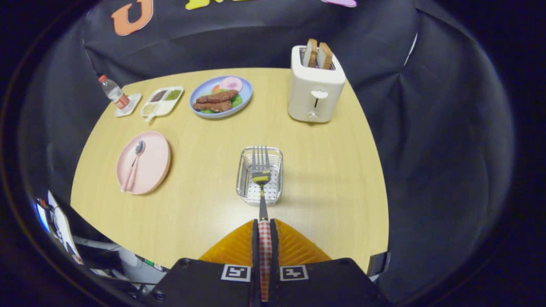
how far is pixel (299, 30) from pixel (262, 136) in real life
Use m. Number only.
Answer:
0.557
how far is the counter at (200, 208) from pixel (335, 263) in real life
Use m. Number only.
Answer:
0.340
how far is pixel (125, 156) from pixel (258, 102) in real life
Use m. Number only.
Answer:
0.487
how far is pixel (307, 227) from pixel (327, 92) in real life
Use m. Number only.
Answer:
0.340
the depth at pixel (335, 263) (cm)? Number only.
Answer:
6.4
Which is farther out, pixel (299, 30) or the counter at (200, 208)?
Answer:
pixel (299, 30)
